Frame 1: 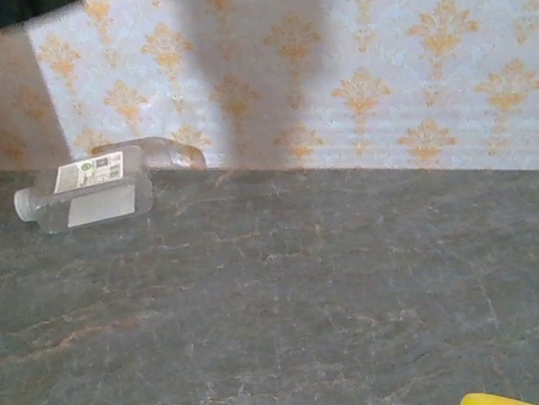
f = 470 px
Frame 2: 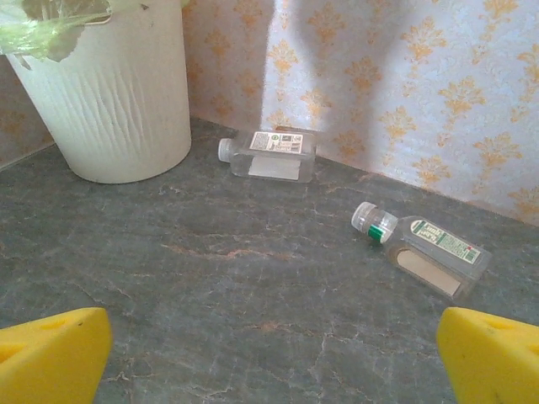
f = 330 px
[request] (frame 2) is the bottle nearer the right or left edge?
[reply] Right.
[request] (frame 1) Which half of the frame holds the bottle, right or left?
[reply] Left.
